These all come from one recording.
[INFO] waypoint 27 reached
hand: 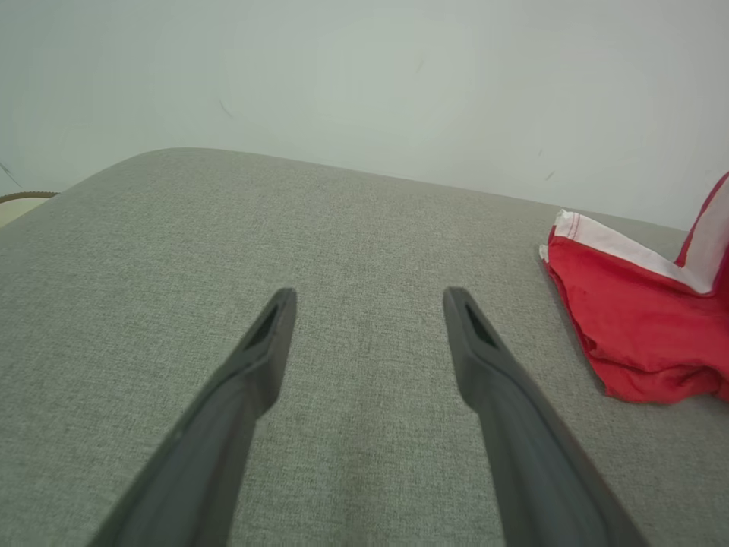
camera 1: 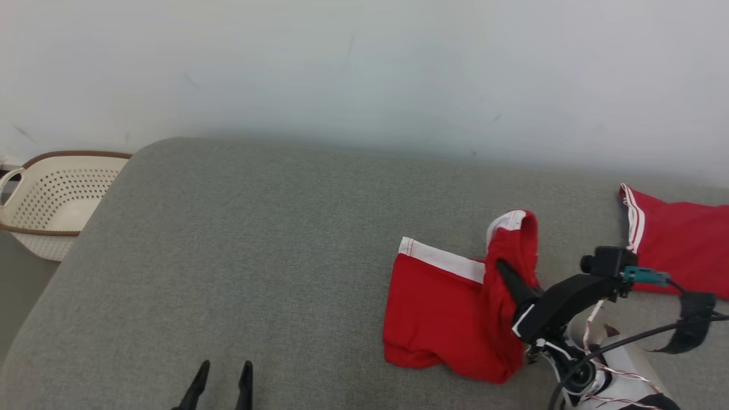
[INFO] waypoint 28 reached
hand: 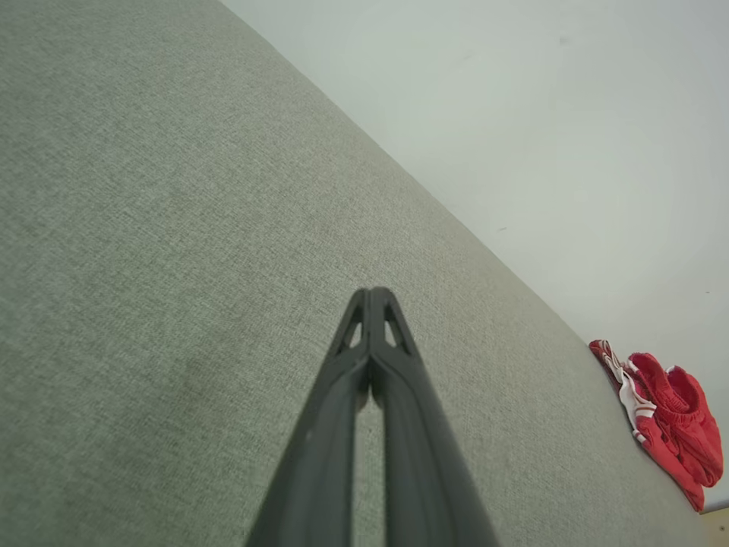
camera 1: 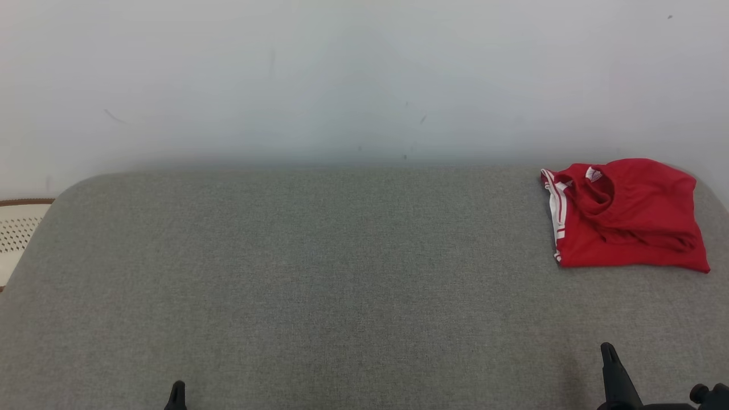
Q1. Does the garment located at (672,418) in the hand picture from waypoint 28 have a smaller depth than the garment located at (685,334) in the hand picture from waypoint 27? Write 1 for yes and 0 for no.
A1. 0

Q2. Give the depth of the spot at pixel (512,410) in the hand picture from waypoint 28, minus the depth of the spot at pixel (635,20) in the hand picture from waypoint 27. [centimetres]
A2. -20.7 cm

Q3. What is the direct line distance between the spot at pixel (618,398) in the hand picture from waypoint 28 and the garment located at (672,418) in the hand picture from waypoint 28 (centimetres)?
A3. Approximately 6.4 cm

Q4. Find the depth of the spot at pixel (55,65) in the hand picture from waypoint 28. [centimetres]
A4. Approximately 17.3 cm

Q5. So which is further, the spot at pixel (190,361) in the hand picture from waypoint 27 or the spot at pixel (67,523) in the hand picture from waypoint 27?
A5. The spot at pixel (190,361) in the hand picture from waypoint 27

